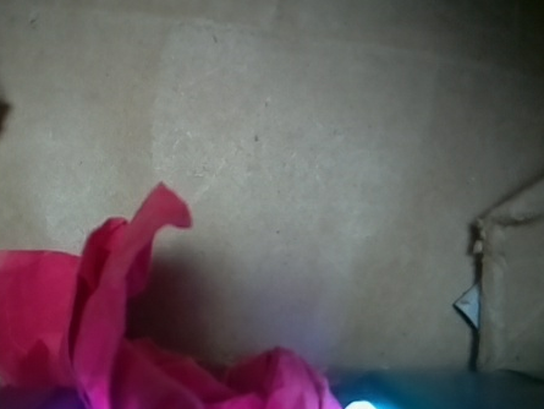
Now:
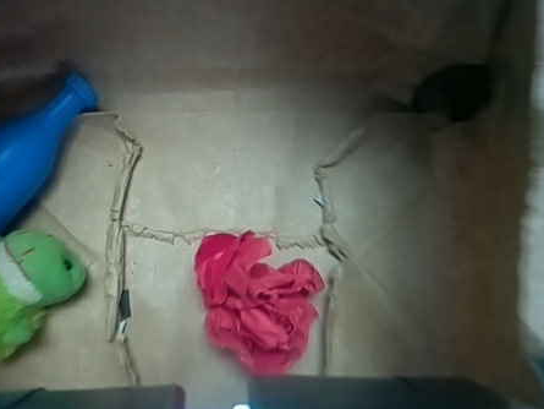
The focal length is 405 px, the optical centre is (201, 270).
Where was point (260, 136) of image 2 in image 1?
[337, 109]
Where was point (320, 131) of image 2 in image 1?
[503, 121]
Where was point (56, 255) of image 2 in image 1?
out of view
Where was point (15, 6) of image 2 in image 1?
out of view
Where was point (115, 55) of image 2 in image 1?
out of view
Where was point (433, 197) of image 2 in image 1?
out of view
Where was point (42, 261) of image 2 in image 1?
out of view
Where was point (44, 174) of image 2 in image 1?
out of view
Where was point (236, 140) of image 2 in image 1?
[267, 110]
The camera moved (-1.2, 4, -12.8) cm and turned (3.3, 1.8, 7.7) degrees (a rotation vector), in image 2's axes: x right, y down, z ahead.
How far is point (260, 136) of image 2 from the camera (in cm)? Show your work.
Match in image 1: (337, 109)
Lens distortion: small
With the camera's turn undone = (337, 109) rotated by (-3.3, -1.8, -7.7) degrees = (300, 121)
Parallax in x = 300 - 260 = 40 px
Pixels from centre = 300 - 201 = 99 px
Depth = (focal length * move right - pixels from centre * move ahead) / parallax = (405 * (-1.2) - 99 * (-12.8)) / 40 = (-486 - (-1267.2)) / 40 = 781.2 / 40 = 19.5 cm
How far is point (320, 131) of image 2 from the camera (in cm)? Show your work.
Match in image 1: (503, 121)
Lens distortion: too large to triangulate
Estimated depth ~ 19.9 cm
